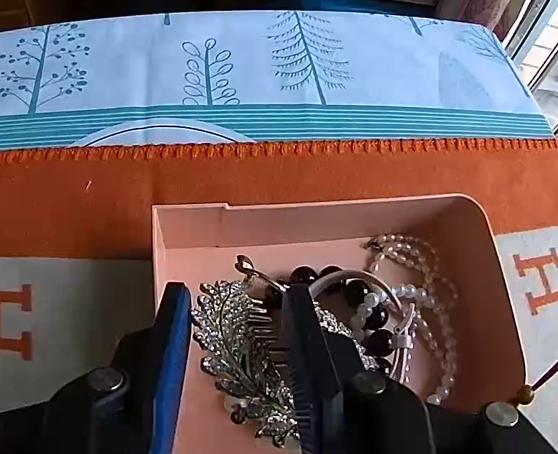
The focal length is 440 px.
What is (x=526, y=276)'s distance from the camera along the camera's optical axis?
26.8 cm

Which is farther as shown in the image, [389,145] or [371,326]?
[389,145]

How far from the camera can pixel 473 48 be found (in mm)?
369

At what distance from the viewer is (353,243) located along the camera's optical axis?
256mm

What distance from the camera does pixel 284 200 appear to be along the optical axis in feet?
0.861

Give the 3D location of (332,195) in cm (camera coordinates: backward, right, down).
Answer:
(-27.0, 3.3, -1.9)

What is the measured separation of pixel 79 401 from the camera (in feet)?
0.231

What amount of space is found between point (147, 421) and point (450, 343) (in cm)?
20.6

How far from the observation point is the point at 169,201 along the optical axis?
0.826 feet

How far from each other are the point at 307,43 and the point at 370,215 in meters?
0.175

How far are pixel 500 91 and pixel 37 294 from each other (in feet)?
1.279

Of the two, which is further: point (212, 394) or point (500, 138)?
point (500, 138)

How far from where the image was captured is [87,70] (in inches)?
11.35

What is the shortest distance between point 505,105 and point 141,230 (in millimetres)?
312

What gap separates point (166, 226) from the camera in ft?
0.697

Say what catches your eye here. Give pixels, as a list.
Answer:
- dark round-bead bracelet [375,318]
- white pearl bead string [430,297]
- pale pink plastic tray [505,276]

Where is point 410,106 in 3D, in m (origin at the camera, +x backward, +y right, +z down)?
(-0.317, 0.101, -0.089)

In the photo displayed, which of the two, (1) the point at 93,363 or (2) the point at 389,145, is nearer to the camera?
(1) the point at 93,363
